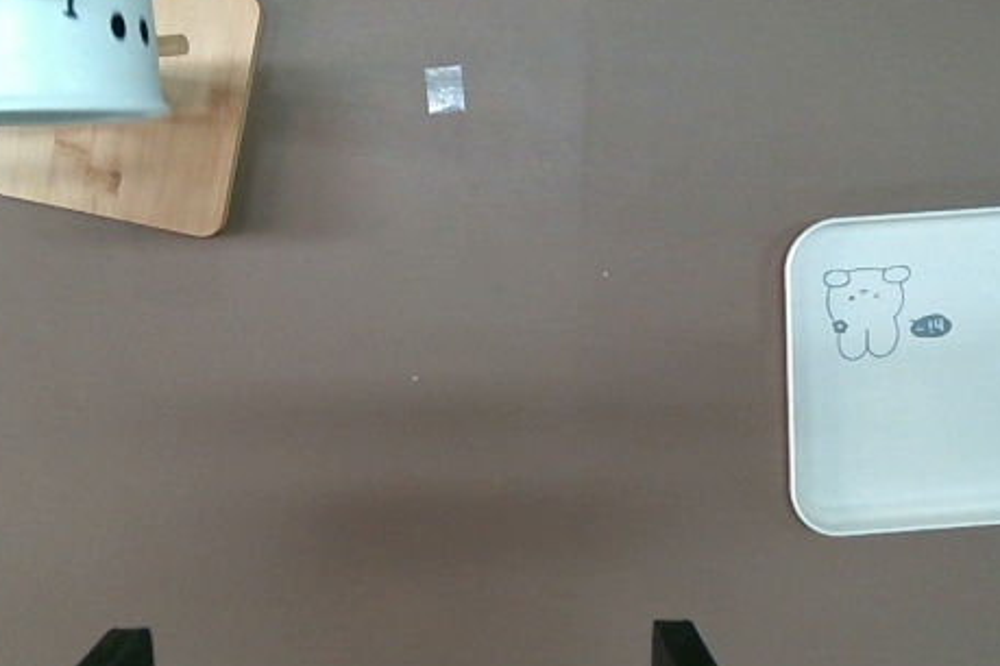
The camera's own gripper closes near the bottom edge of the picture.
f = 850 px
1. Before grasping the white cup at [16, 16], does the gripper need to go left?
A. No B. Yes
B. Yes
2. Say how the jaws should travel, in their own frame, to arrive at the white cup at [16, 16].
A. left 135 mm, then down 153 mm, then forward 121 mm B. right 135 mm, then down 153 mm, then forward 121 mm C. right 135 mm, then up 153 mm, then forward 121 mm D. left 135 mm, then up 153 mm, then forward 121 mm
D. left 135 mm, then up 153 mm, then forward 121 mm
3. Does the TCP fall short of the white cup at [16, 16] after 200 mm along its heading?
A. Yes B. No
B. No
